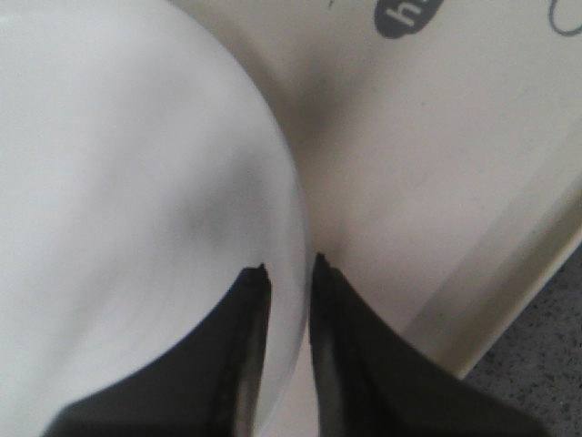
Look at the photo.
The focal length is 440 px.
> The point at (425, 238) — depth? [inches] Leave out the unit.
5.8
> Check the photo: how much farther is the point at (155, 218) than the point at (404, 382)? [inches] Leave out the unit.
3.5
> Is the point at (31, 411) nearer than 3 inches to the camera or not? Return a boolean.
false
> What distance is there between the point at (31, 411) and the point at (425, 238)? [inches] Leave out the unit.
6.1
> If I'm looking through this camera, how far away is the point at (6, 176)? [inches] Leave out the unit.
6.3
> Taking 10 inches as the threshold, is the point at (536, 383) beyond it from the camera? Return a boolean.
false
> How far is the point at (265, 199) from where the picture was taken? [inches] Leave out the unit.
6.0
